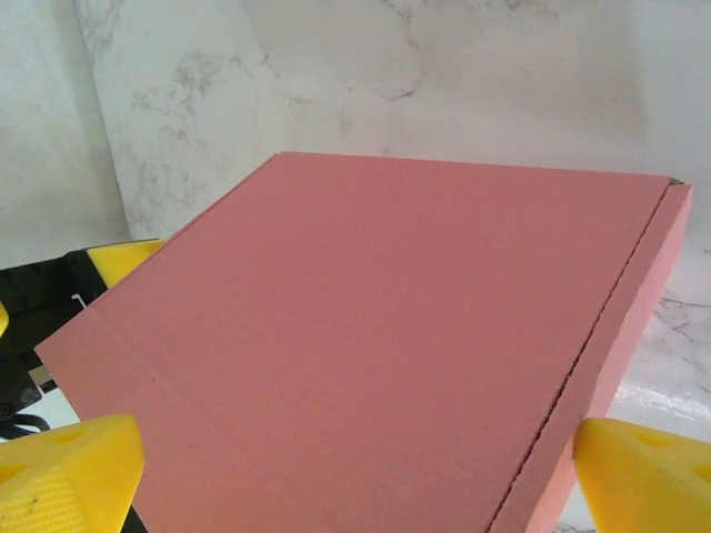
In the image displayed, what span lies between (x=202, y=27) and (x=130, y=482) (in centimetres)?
35.8

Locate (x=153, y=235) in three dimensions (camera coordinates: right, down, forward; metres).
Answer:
(-0.264, -0.045, 0.571)

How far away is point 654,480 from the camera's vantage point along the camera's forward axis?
0.07 m

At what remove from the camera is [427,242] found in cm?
14.0

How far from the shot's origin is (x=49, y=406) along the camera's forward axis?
2.111 ft

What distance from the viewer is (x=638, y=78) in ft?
0.47

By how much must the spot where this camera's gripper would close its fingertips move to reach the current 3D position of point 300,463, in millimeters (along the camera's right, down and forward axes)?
(-13, 8, 7)

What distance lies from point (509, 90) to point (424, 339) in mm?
117

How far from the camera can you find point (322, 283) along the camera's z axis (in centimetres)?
14.5

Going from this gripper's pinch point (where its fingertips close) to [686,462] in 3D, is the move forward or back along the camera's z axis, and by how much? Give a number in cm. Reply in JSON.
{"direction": "back", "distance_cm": 2.3}

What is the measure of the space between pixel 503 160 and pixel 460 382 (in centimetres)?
11.6

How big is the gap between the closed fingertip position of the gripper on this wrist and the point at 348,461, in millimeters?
7

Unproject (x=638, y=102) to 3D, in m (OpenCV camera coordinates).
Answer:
(0.094, -0.055, 0.143)

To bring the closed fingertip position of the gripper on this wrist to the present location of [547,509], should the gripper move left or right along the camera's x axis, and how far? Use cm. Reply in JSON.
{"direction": "right", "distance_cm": 3.7}

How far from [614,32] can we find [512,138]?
4.8cm

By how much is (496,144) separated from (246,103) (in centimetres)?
21.1

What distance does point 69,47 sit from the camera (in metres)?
0.64

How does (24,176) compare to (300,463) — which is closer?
(300,463)

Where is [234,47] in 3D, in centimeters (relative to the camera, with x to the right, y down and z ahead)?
(-8.8, -16.3, 31.8)

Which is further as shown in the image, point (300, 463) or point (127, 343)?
point (127, 343)

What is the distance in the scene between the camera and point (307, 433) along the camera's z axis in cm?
10.5

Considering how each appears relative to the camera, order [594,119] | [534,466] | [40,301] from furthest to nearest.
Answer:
1. [40,301]
2. [594,119]
3. [534,466]

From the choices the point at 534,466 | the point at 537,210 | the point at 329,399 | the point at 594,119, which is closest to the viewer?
the point at 534,466

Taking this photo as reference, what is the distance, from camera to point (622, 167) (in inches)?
5.96

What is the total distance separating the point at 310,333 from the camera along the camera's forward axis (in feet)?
0.43

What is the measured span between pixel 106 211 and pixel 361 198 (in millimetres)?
645

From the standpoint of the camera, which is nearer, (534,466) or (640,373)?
(534,466)
